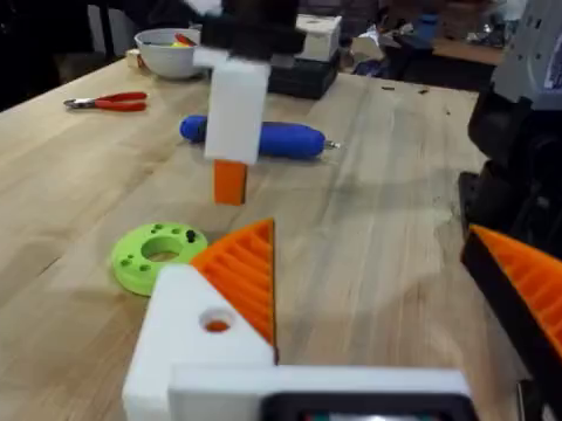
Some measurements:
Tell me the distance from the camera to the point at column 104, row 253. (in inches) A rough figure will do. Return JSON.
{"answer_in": 16}
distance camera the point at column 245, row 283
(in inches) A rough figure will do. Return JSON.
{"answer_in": 6}
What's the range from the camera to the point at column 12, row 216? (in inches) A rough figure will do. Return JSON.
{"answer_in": 18}
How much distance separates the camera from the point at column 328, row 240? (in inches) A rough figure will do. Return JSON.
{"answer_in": 18}
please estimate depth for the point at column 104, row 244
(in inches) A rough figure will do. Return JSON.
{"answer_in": 17}
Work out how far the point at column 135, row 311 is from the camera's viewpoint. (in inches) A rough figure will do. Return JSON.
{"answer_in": 14}
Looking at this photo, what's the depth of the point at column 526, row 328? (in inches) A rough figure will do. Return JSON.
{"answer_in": 6}
